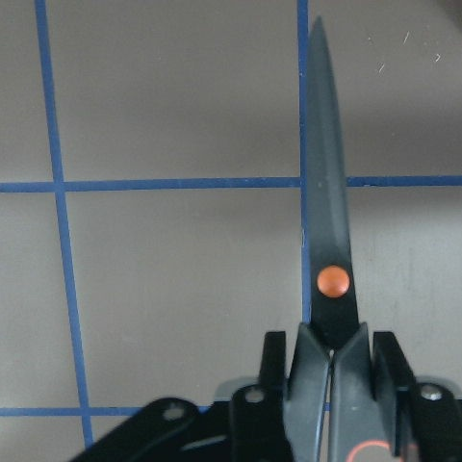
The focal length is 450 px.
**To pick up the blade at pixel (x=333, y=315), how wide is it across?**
1.3 cm

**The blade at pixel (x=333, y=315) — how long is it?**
10.0 cm

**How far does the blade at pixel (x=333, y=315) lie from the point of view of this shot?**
13.8 cm

